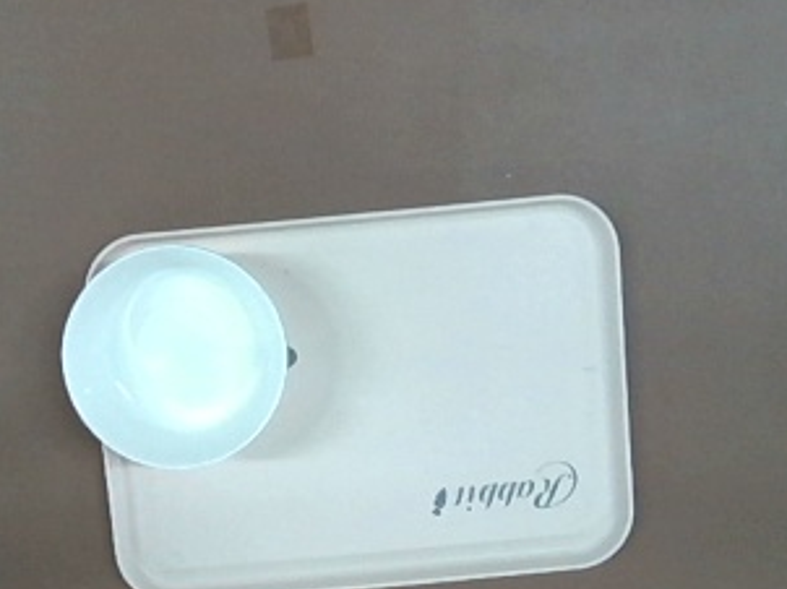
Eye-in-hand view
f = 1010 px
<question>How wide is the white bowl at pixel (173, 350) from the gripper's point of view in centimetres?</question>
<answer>11.9 centimeters</answer>
